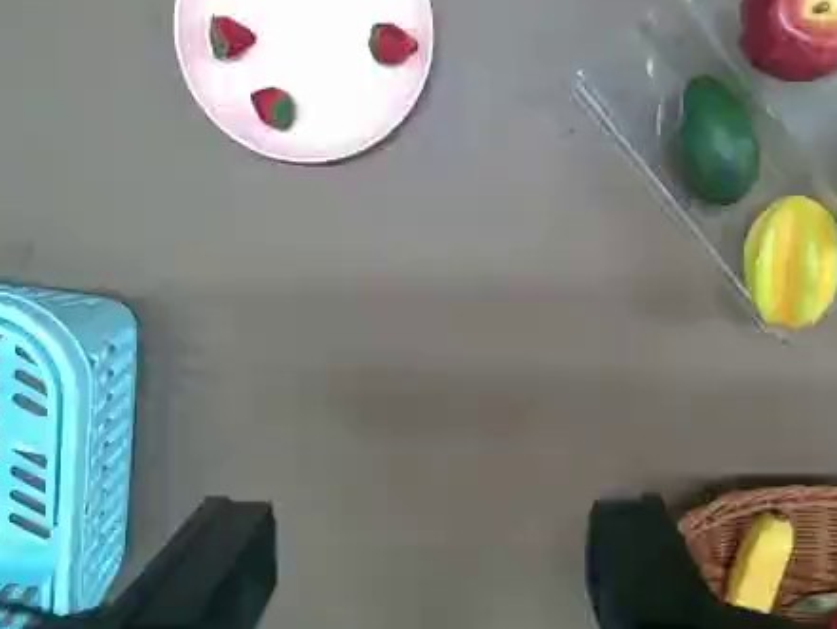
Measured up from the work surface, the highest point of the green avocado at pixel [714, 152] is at 3 inches.
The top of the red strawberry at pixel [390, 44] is 1 inch above the work surface.
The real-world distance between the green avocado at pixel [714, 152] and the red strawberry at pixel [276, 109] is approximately 13 inches.
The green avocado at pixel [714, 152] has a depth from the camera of 21 inches.
